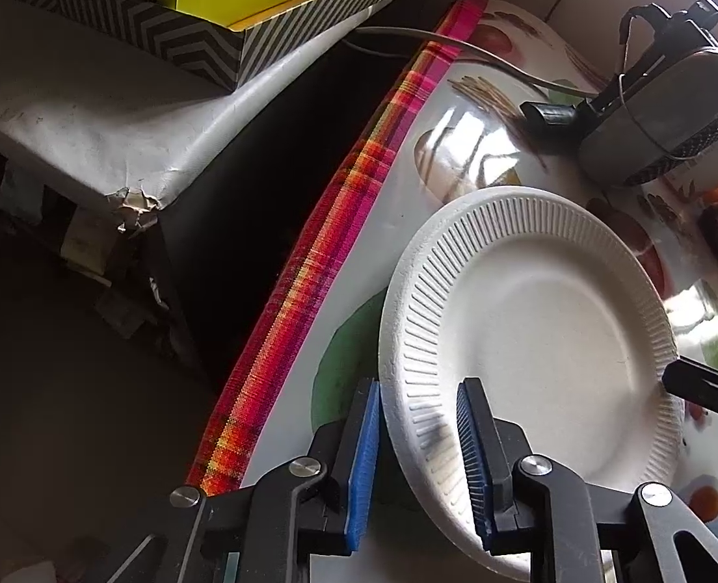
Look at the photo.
pixel 693,152 behind pixel 298,415 (depth): 1.9 in
depth at pixel 570,487: 2.5 in
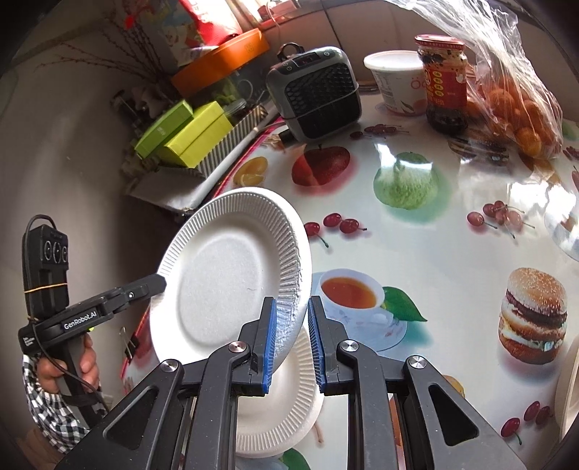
pixel 425,151 behind pixel 266,324 (depth): 5.0 in
depth at pixel 196,190: 16.5 in
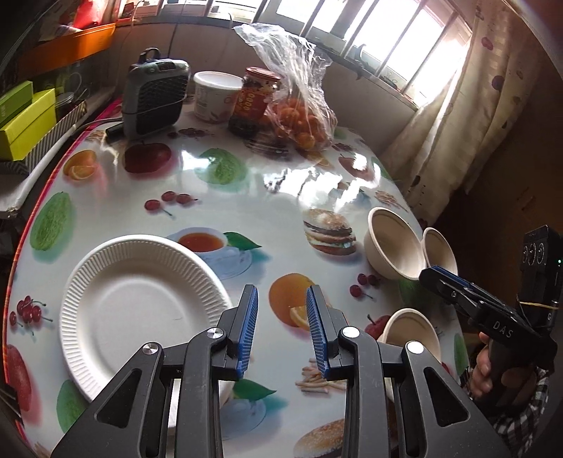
pixel 365,110 behind pixel 177,241 (depth): 15.4 in
depth at pixel 210,88: 12.5 in
